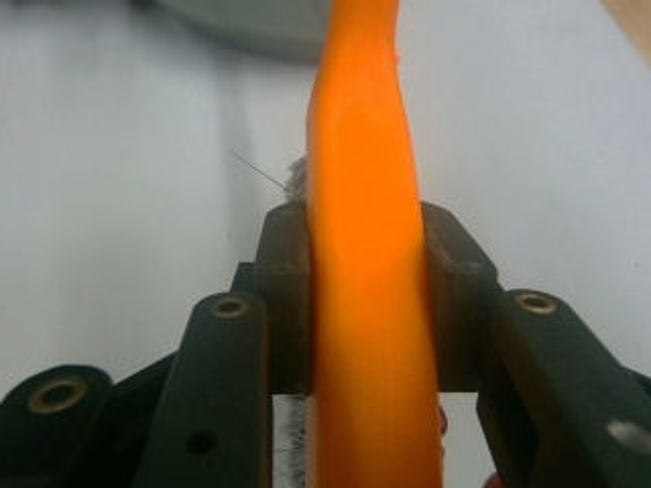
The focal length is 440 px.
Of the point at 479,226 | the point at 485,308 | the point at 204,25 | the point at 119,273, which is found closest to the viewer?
the point at 485,308

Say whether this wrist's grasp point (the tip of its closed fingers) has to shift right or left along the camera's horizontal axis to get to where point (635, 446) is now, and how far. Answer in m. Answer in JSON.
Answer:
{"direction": "right", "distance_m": 0.024}

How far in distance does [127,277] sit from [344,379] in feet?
0.500

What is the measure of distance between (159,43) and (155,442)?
10.65 inches

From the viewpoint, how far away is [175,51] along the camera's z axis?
26.1cm

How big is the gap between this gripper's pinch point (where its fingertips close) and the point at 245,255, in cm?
10.4

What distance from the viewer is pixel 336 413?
0.244ft

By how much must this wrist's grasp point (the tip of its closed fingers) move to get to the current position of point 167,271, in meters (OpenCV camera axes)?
(-0.079, 0.006, 0.087)

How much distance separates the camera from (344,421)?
0.073 metres

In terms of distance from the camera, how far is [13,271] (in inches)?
7.60

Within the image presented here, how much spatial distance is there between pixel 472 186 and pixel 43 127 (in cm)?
22.8

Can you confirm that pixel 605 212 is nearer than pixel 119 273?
No

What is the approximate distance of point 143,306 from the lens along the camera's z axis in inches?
7.54

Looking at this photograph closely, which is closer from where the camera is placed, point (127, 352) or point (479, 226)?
point (127, 352)

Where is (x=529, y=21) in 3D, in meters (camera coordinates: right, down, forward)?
(0.140, -0.153, 0.301)

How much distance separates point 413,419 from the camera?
73mm

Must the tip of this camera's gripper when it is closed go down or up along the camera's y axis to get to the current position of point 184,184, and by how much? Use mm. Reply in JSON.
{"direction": "up", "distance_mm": 37}

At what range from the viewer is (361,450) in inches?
2.78

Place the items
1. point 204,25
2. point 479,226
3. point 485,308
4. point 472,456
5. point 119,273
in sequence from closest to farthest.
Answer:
point 485,308
point 472,456
point 119,273
point 479,226
point 204,25

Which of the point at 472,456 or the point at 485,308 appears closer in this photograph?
the point at 485,308

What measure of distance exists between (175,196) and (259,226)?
1.75 inches

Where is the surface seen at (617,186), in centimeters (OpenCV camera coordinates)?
(16.2, -3.2, 24.5)

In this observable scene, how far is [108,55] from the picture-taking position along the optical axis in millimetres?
255

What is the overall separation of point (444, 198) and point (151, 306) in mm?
152

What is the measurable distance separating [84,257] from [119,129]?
7.5cm

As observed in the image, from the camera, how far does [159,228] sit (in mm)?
209

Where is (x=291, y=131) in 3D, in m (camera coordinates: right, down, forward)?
(-0.018, -0.062, 0.241)
